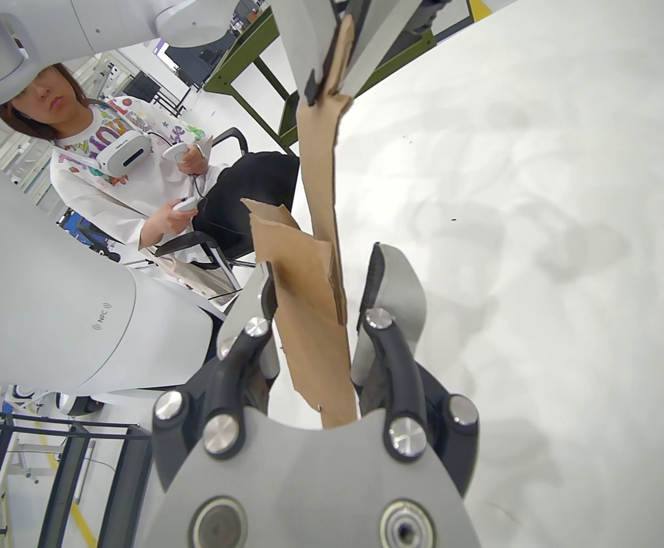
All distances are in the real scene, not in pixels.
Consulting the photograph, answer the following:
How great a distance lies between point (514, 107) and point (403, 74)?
24.2cm

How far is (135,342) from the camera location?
36.3cm

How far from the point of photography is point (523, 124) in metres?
0.270

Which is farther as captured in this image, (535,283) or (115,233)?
(115,233)

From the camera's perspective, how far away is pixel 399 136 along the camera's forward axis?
391 millimetres

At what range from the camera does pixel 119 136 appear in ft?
2.141

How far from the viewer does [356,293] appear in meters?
0.331

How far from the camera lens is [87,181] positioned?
0.626 m

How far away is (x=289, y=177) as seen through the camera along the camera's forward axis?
64.5 centimetres

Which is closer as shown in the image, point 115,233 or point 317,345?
point 317,345

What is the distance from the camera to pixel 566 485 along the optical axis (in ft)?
0.485

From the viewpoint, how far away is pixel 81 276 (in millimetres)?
316

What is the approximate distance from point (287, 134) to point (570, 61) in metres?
0.862

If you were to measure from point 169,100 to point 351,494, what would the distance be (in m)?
5.579

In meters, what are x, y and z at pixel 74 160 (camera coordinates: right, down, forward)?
(-0.656, -0.263, 0.604)

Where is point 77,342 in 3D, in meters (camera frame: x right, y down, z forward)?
(-0.326, 0.107, 0.303)

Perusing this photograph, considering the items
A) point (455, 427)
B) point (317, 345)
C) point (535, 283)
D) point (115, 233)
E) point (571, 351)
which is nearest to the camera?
point (455, 427)

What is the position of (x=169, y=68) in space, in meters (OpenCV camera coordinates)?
(-2.535, -3.146, 3.825)

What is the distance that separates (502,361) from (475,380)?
1.13 inches

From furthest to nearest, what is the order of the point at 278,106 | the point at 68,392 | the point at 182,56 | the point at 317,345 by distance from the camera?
the point at 182,56 > the point at 278,106 > the point at 68,392 > the point at 317,345

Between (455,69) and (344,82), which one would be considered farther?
(455,69)

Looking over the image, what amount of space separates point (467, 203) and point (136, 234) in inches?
32.94

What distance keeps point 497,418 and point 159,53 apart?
579.3 centimetres
